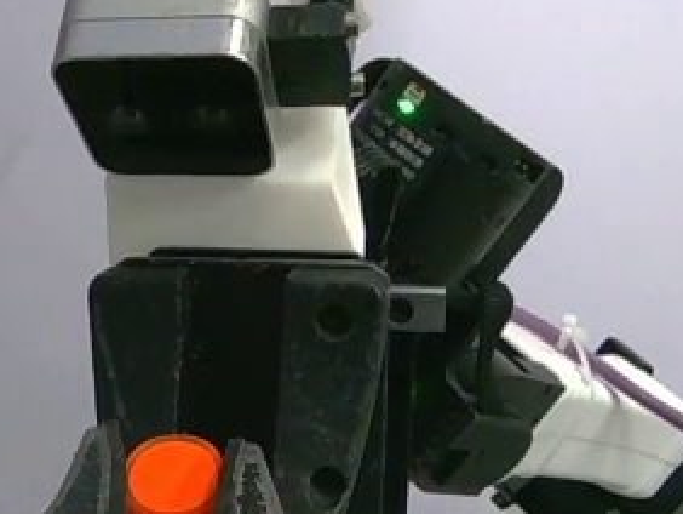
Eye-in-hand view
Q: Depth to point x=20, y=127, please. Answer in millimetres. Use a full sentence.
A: The camera sees point x=20, y=127 at a depth of 788 mm.
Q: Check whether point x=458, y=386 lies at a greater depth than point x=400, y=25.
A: No
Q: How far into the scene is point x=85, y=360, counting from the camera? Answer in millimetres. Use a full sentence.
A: The picture puts point x=85, y=360 at a depth of 793 mm.
